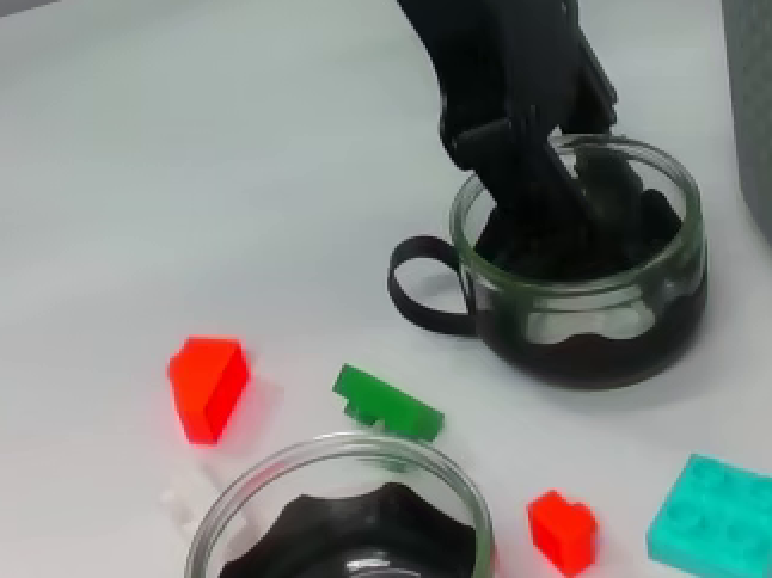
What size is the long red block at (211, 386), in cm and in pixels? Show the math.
Real size ≈ 3.1 cm
Endpoints: (200, 338), (222, 431)
Size in pixels = √((222 − 200)² + (431 − 338)²) = 96 px
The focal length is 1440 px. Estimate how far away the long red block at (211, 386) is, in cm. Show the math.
Distance from the camera = focal length × real size ÷ size in pixels = 1440 × 3.1 ÷ 96 = 46.5 cm
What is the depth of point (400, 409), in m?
0.437
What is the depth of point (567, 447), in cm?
42.4
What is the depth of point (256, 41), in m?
0.662
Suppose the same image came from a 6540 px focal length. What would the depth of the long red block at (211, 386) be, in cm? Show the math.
Distance from the camera = focal length × real size ÷ size in pixels = 6540 × 3.1 ÷ 96 = 211.2 cm
